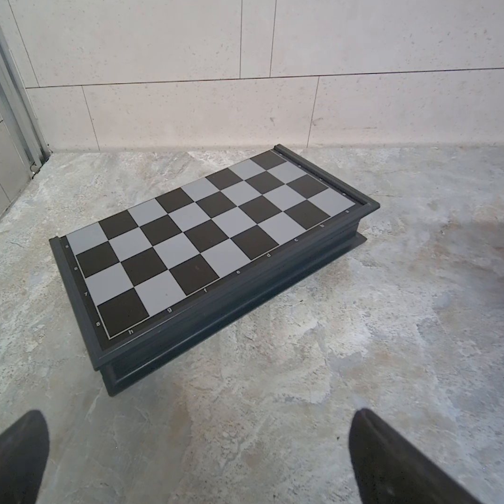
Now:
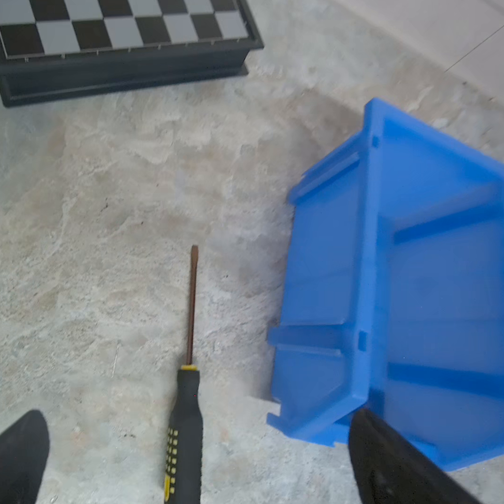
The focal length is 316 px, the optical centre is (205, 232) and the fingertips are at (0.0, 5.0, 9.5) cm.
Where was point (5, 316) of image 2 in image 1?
out of view
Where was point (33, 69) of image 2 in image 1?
[139, 340]
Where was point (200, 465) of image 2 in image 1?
out of view
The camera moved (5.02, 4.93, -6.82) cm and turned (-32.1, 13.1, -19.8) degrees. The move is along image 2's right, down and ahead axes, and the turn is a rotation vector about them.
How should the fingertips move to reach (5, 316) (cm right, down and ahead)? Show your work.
In image 1: out of view, so can't triangulate
Estimated depth ≈ 23.2 cm
Right of the camera ≈ -14.7 cm
Down from the camera ≈ 5.7 cm
Offset = (right, down, depth) - fingertips = (-14.7, 5.7, 23.2) - (0.0, 5.0, 9.5) = (-14.7, 0.7, 13.7) cm
Between the fingers? no
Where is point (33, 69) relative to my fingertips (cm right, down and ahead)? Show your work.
In image 1: (139, 340)
Lens distortion: small, but non-square pixels can throw off triangulation
Estimated depth ≈ 24.6 cm
Right of the camera ≈ -13.4 cm
Down from the camera ≈ -11.9 cm
Offset = (right, down, depth) - fingertips = (-13.4, -11.9, 24.6) - (0.0, 5.0, 9.5) = (-13.4, -16.9, 15.1) cm
Between the fingers? no
